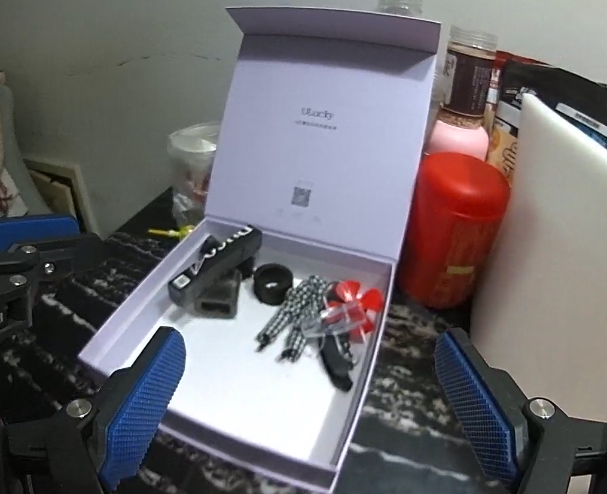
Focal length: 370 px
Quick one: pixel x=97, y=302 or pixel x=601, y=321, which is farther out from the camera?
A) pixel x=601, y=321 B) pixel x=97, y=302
B) pixel x=97, y=302
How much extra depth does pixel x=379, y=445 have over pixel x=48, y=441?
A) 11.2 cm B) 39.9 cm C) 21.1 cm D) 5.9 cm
C) 21.1 cm
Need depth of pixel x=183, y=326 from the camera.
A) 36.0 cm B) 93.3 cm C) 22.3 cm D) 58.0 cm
A) 36.0 cm
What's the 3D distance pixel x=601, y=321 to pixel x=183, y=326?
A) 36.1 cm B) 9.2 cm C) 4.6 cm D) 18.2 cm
A) 36.1 cm
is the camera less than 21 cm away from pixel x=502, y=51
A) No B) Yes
A) No
